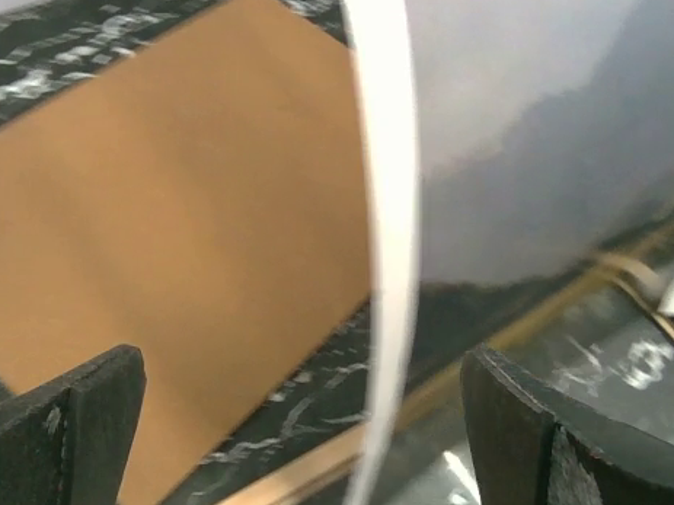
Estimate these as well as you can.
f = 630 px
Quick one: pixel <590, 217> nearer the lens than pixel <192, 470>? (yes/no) yes
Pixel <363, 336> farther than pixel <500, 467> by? about 12.8 inches
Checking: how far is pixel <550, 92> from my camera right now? about 6.6 inches
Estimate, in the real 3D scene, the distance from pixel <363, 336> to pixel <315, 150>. about 6.7 inches
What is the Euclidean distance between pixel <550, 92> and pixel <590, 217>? about 2.8 inches
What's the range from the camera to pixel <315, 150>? about 20.7 inches
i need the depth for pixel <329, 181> about 20.0 inches
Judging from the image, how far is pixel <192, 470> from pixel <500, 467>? about 11.7 inches
